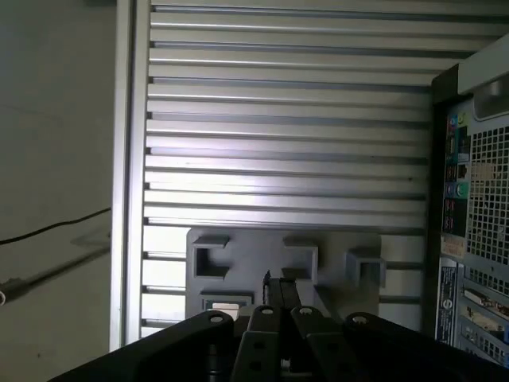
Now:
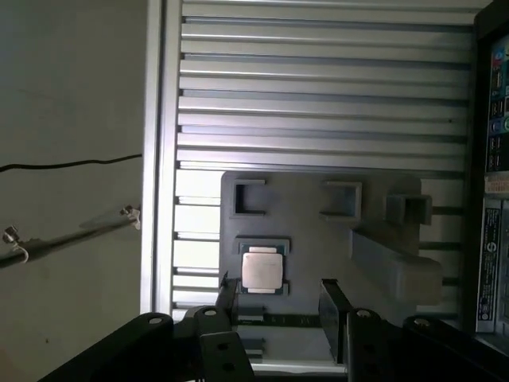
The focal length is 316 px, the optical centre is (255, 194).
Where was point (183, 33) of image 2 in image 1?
[150, 93]
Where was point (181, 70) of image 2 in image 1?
[148, 129]
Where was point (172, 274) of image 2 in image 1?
[141, 325]
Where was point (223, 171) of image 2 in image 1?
[189, 227]
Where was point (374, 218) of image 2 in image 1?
[335, 274]
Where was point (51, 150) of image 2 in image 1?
[41, 166]
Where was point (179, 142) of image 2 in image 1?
[146, 199]
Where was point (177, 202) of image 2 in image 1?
[145, 256]
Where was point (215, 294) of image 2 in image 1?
hidden
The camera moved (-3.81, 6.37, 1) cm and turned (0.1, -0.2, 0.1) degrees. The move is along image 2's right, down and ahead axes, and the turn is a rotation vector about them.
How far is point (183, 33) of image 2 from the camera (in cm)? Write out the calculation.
Same point in image 1: (150, 93)
Lens distortion: small
With the camera's turn undone = (150, 93) rotated by (-0.1, 0.2, -0.1) degrees = (151, 94)
Parallax in y = 94 - 33 = 61 px
Pixels from centre = 94 - 194 = -100 px
Depth = (focal length * move down - pixels from centre * move ahead) / parallax = (316 * 6.37 - (-100) * 1) / 61 = (2012.92 - (-100)) / 61 = 2112.92 / 61 = 34.6 cm
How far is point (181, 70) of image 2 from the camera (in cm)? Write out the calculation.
Same point in image 1: (148, 129)
Lens distortion: small
With the camera's turn undone = (148, 129) rotated by (-0.1, 0.2, -0.1) degrees = (149, 130)
Parallax in y = 130 - 70 = 60 px
Pixels from centre = 130 - 194 = -64 px
Depth = (focal length * move down - pixels from centre * move ahead) / parallax = (316 * 6.37 - (-64) * 1) / 60 = (2012.92 - (-64)) / 60 = 2076.92 / 60 = 34.6 cm
